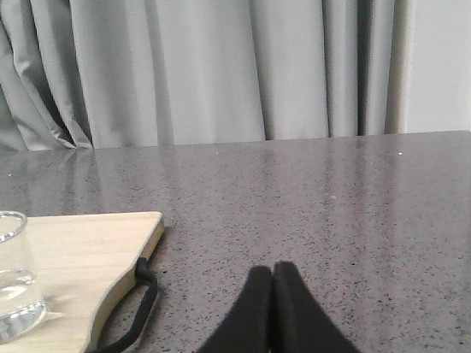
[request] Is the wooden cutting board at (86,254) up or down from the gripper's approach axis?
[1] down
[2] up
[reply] 1
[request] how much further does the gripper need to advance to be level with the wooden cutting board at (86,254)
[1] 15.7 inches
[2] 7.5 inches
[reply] 2
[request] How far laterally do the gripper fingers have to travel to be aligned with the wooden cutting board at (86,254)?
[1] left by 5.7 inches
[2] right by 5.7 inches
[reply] 1
